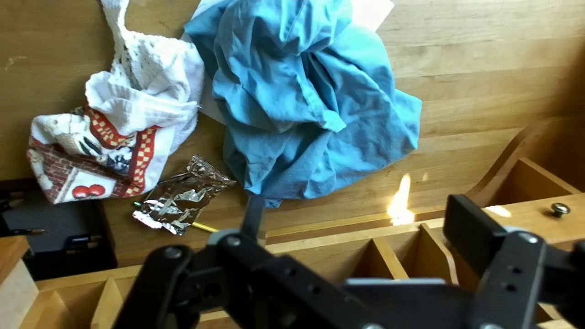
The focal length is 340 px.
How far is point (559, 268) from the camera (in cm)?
11.1
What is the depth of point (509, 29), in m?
0.525
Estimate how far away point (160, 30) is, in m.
0.432
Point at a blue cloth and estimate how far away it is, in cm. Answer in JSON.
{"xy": [321, 119], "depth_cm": 39.8}
